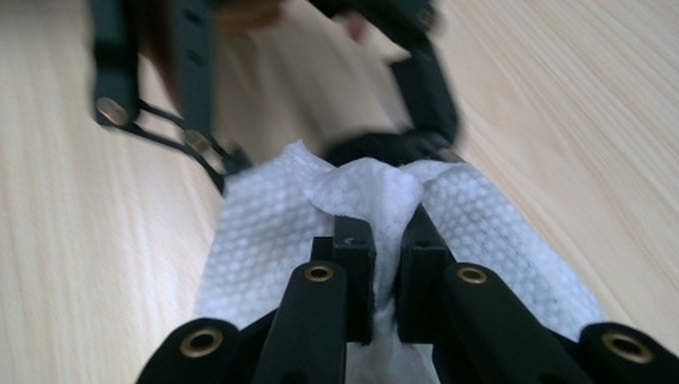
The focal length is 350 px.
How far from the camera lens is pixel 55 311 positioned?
0.13 metres

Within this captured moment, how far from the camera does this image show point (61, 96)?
17.0 centimetres

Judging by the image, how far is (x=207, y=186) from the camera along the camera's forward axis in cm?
15.5

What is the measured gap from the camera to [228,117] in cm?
17.2

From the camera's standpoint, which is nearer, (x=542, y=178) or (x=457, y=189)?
(x=457, y=189)

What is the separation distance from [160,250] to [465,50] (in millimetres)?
196

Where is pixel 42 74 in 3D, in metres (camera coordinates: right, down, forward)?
(-0.149, -0.060, 0.174)

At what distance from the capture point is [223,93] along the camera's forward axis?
17.8 cm

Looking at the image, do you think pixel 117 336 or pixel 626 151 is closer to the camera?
pixel 117 336

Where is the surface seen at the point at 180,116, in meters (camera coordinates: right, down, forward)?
(-0.045, -0.022, 0.098)

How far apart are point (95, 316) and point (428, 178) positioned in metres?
0.13

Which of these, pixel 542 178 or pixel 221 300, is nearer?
pixel 221 300

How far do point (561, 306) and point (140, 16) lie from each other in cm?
13.8

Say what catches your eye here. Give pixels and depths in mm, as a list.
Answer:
- white wipe [273, 232]: 94 mm

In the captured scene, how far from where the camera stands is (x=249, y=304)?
0.10 metres

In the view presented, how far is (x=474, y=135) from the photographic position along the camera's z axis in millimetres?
180

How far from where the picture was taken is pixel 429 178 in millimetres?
98

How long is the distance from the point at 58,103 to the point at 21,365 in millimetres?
117
